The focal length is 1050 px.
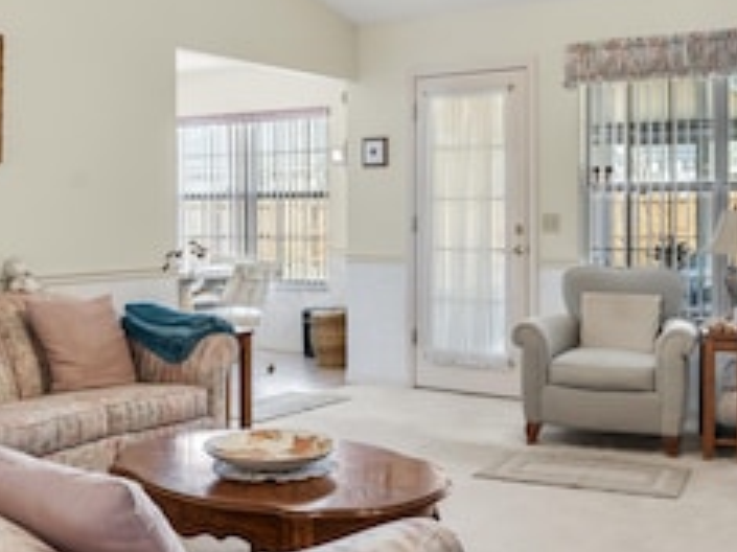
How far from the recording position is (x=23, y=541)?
1.47m

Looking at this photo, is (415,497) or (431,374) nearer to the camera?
(415,497)

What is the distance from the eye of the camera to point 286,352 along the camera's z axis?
8937 mm

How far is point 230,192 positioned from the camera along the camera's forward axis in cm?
946

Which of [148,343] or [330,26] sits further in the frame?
[330,26]

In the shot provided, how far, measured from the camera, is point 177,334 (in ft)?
15.1

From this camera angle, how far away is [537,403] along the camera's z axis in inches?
210

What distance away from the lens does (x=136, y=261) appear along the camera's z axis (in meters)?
5.47

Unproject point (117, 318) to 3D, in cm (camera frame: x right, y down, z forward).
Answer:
(-113, 18, 479)

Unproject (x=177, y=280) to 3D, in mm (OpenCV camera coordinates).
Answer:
(-1026, 16, 5663)

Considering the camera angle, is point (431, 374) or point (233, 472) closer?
point (233, 472)

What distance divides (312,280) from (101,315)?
4.39 m

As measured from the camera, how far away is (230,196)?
9458 millimetres

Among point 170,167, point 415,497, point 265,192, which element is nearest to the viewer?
point 415,497

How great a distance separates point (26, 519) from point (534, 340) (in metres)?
3.96

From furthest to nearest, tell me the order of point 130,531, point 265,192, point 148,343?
point 265,192, point 148,343, point 130,531

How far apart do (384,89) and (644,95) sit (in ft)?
5.89

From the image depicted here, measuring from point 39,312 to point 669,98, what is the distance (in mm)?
3551

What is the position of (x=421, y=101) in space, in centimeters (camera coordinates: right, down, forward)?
(35, -114, 678)

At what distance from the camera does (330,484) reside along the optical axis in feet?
9.86

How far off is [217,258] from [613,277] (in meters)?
4.60

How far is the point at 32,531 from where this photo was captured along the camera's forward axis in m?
1.62

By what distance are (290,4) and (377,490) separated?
416 cm
